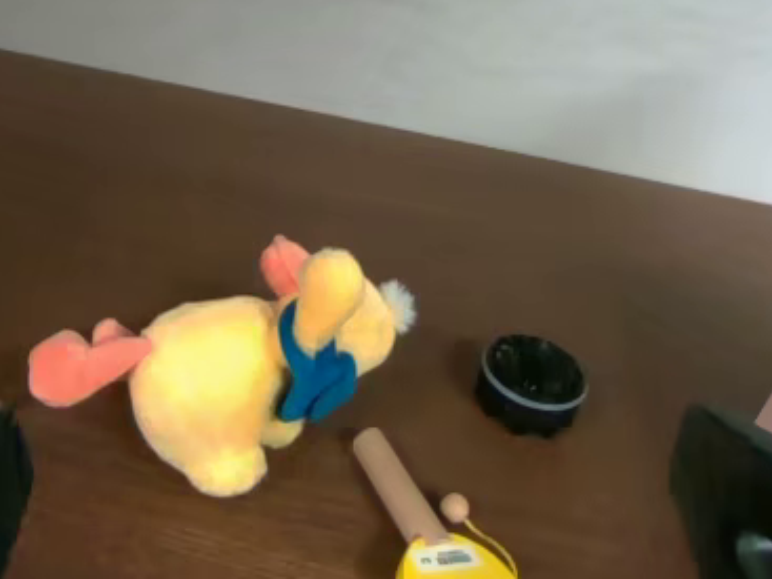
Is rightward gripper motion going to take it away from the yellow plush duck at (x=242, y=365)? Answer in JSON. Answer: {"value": true}
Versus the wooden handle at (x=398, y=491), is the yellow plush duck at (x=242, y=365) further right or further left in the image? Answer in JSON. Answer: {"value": "left"}
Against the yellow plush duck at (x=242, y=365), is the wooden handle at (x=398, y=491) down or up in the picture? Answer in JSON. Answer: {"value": "down"}
